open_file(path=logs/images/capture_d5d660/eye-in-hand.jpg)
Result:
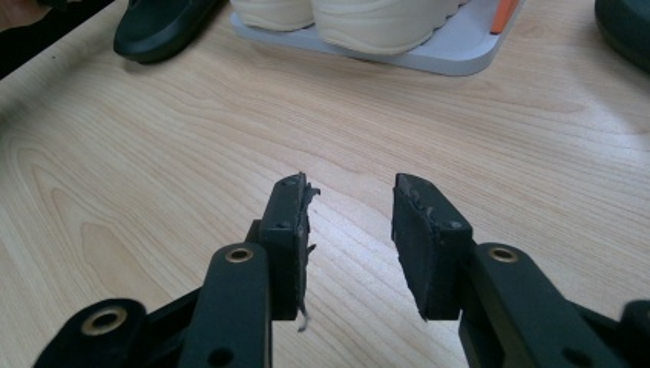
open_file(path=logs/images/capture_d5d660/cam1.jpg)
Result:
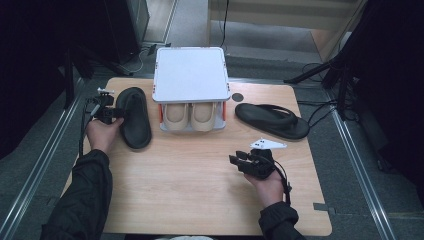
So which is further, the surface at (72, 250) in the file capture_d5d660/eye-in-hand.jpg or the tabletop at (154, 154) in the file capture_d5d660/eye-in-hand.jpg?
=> The tabletop at (154, 154) in the file capture_d5d660/eye-in-hand.jpg is further away.
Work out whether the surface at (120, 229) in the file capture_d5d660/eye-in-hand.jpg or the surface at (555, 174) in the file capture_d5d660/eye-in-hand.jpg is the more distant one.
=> The surface at (120, 229) in the file capture_d5d660/eye-in-hand.jpg is further away.
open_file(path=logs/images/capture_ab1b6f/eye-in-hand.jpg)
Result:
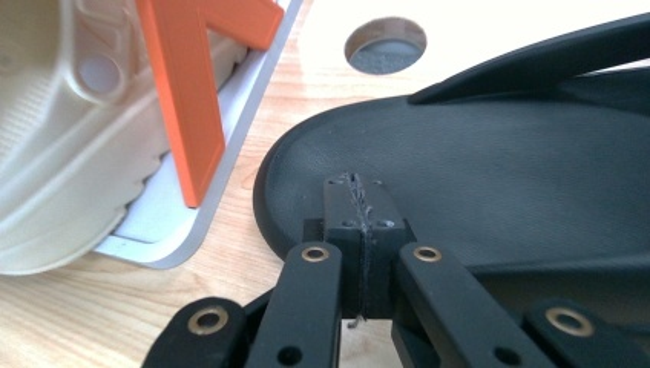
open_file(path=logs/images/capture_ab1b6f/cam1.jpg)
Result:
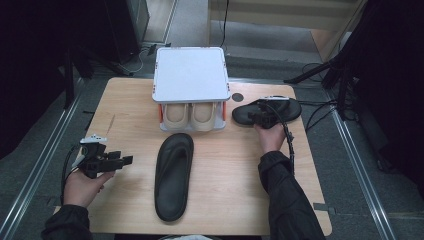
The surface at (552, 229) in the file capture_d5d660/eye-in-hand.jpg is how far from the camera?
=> I'd say 6.0 inches.
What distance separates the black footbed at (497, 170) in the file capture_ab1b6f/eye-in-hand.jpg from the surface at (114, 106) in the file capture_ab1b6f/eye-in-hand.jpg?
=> About 6.7 inches apart.
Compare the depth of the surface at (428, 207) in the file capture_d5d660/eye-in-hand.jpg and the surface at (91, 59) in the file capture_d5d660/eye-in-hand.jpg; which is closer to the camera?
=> The surface at (428, 207) in the file capture_d5d660/eye-in-hand.jpg is closer to the camera.
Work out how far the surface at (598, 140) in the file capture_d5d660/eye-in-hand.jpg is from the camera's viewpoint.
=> That's 6.7 inches.
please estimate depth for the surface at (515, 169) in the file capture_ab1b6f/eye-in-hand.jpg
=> The camera is 5.0 inches from the surface at (515, 169) in the file capture_ab1b6f/eye-in-hand.jpg.
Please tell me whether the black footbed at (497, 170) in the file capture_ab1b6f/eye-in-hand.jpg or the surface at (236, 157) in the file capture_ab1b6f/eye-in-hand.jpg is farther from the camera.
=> Farther: the surface at (236, 157) in the file capture_ab1b6f/eye-in-hand.jpg
